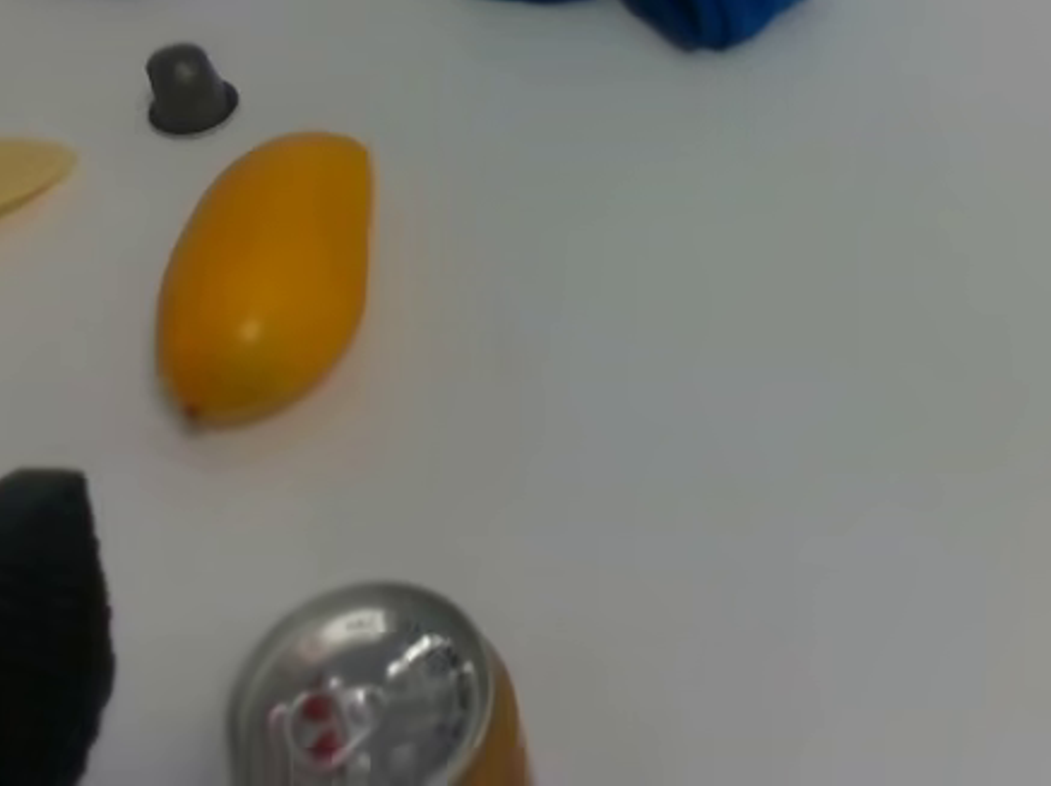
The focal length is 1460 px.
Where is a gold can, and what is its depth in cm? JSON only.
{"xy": [378, 700], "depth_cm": 32.6}
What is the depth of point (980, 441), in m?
0.483
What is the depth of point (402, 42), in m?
0.629
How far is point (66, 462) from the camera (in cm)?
47.8
